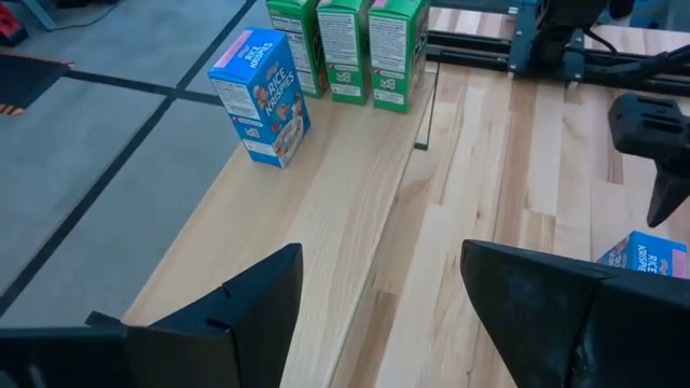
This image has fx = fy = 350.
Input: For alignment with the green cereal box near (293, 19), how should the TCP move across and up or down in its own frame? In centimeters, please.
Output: Left by 7 cm, up by 11 cm.
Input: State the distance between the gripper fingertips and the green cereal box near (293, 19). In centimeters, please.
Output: Approx. 33 cm.
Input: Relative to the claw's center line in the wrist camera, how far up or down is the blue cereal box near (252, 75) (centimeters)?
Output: Up by 5 cm.
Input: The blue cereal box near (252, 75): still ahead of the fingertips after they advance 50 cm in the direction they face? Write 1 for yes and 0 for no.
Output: 0
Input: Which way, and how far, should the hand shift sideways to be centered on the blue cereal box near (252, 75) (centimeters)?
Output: Left by 9 cm.
